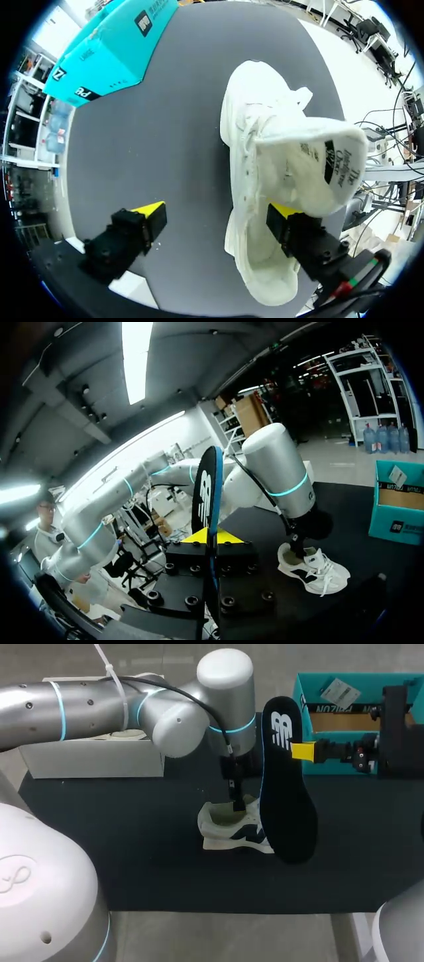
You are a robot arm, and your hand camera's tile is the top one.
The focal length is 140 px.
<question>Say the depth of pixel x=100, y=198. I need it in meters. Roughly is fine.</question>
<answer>0.21 m</answer>
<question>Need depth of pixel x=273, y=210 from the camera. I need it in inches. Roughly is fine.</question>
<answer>3 in</answer>
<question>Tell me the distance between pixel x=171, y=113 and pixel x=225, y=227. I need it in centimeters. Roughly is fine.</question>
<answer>20 cm</answer>
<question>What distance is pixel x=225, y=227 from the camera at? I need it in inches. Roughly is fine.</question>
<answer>7 in</answer>
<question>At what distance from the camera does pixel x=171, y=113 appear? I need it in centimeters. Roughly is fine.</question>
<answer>21 cm</answer>
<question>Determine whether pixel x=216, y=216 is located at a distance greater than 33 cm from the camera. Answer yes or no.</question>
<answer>no</answer>
